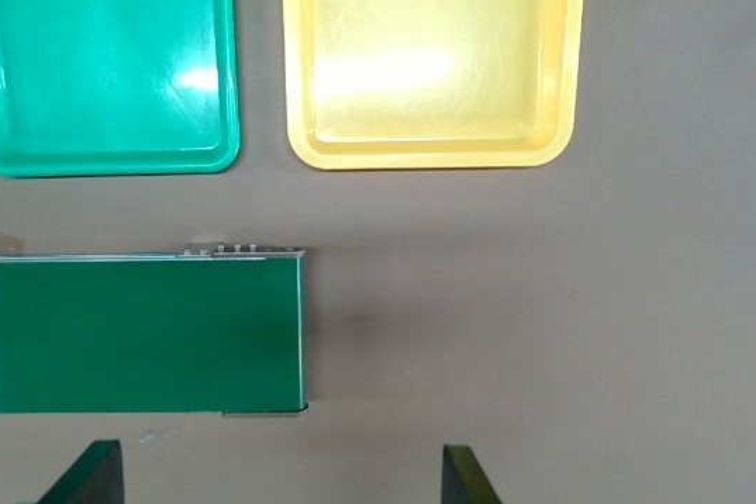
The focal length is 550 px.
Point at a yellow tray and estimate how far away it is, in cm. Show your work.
Pixel: (434, 28)
Edges: (286, 44), (579, 44)
Apparent span = 579 - 286 = 293 px
Actual span ≈ 26.4 cm
Distance from the camera = focal length * actual span / apparent span = 550 * 26.4 / 293 = 49.6 cm
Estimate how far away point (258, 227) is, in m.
0.55
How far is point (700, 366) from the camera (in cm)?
58.1
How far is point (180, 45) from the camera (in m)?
0.52
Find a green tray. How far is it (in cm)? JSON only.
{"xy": [96, 26], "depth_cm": 51.2}
